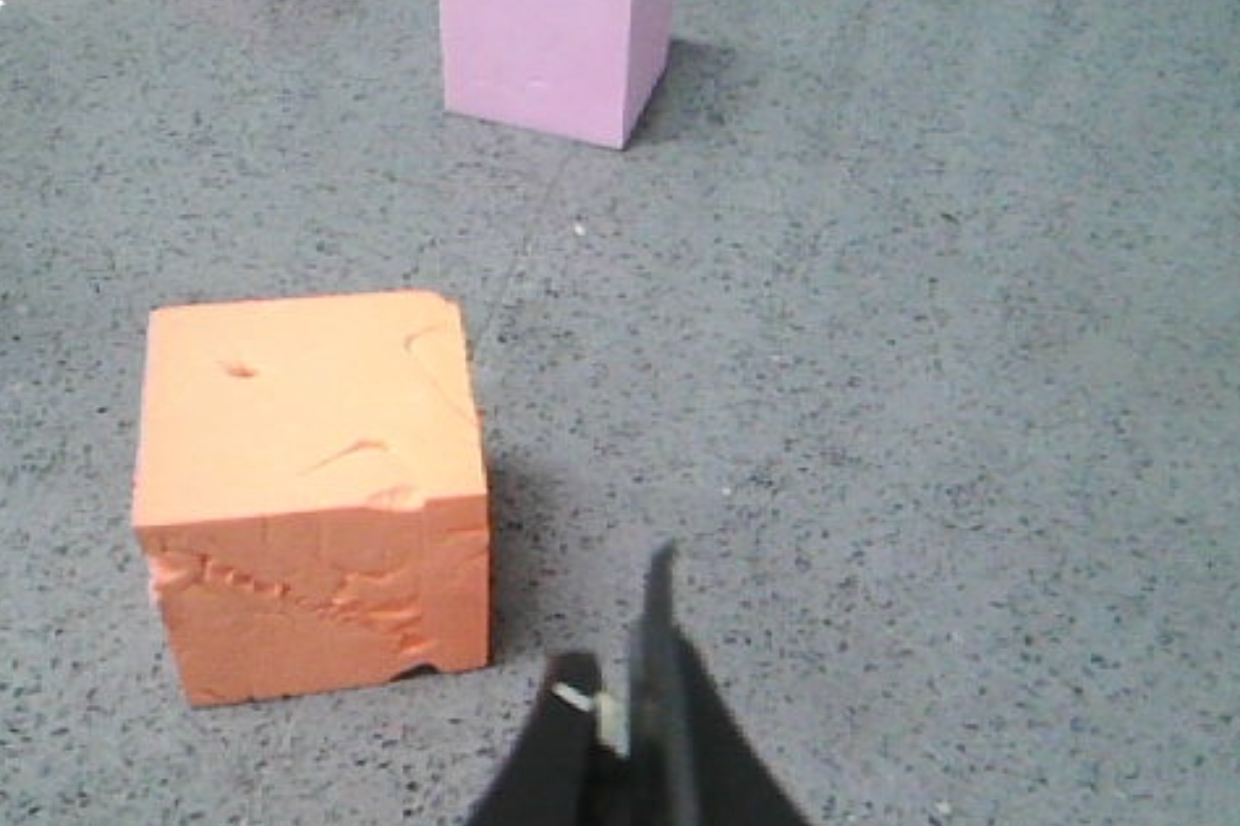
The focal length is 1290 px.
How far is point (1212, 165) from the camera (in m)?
0.441
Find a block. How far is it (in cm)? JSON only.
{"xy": [310, 482], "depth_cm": 23.8}
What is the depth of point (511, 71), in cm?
41.6
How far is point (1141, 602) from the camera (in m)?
0.306
